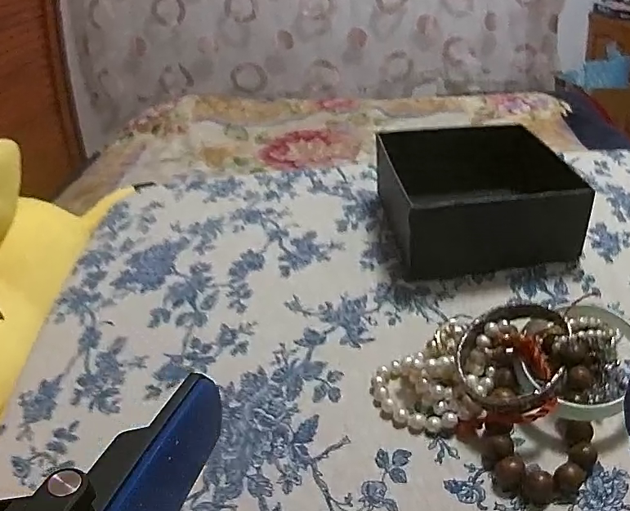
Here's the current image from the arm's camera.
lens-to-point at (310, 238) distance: 37.9 cm
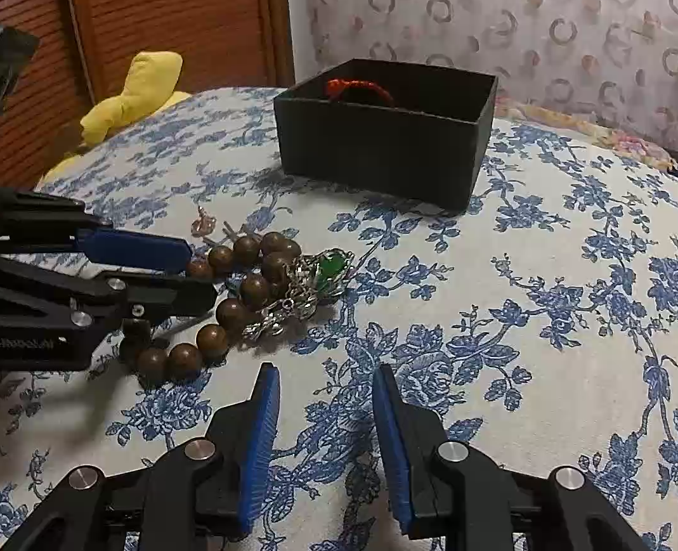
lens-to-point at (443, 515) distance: 6.5 cm
